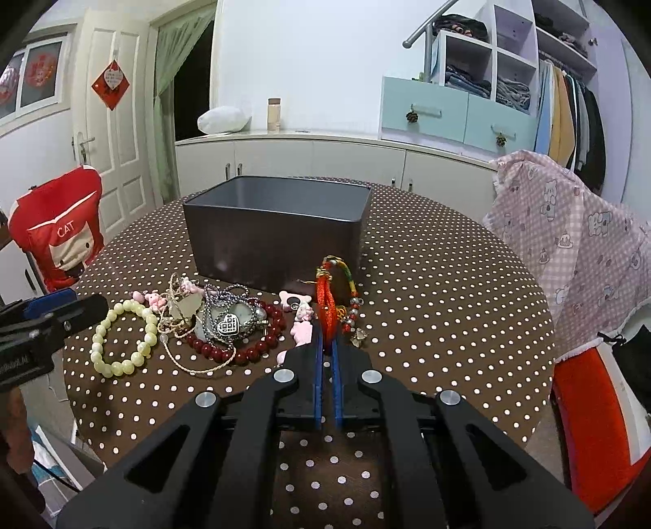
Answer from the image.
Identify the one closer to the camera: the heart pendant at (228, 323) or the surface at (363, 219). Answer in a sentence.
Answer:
The heart pendant at (228, 323) is the nearer one.
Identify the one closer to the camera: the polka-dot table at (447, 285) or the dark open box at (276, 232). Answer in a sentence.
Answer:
The dark open box is the nearer one.
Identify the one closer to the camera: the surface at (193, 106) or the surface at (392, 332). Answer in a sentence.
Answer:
The surface at (392, 332) is the nearer one.
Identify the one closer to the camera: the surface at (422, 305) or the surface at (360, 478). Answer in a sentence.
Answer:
The surface at (360, 478) is the nearer one.
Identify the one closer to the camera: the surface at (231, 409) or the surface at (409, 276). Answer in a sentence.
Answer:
The surface at (231, 409) is the nearer one.
